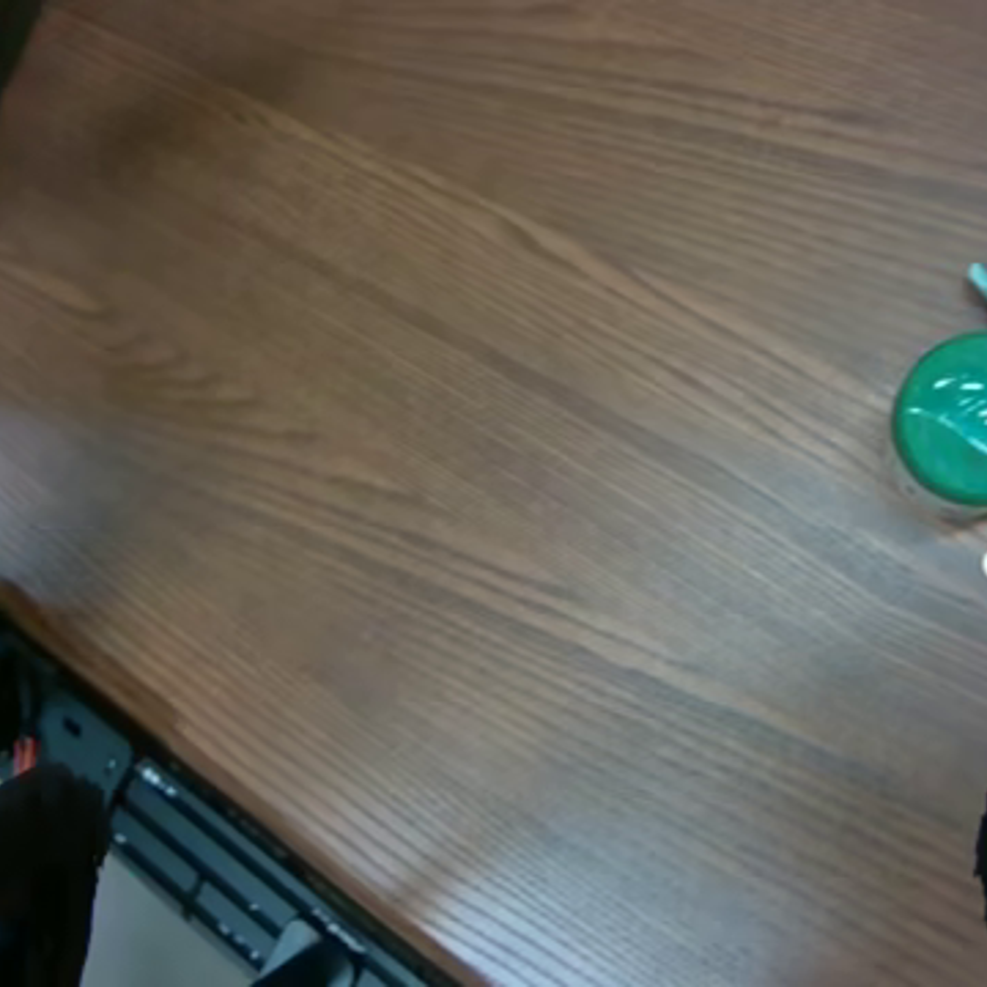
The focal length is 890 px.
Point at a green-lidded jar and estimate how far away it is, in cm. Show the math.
Pixel: (985, 420)
Opposite edges: (985, 333), (985, 511)
Apparent size = 511 - 333 = 178 px
True size ≈ 6.7 cm
Distance = focal length * true size / apparent size = 890 * 6.7 / 178 = 33.5 cm
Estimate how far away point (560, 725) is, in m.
0.451
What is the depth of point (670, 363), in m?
0.457
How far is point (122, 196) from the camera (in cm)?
58.0
